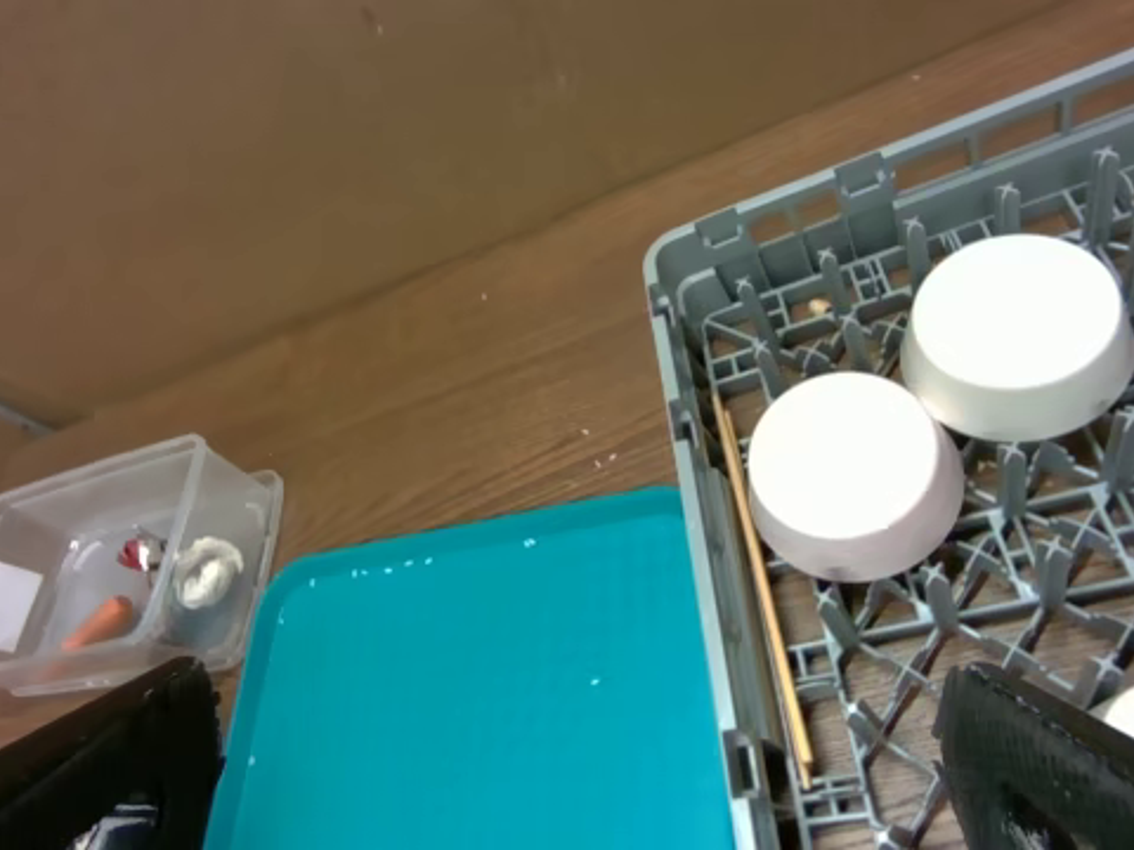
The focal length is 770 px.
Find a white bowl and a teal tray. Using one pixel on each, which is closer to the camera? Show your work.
White bowl: pixel (1019, 350), depth ≈ 39.0 cm
Teal tray: pixel (473, 709), depth ≈ 53.3 cm
Comparison: 39.0 < 53.3
Closer: white bowl
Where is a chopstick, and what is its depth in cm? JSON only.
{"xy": [719, 412], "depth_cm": 53.4}
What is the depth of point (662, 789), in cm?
45.2
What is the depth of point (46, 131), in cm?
64.4
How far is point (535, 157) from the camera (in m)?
0.69
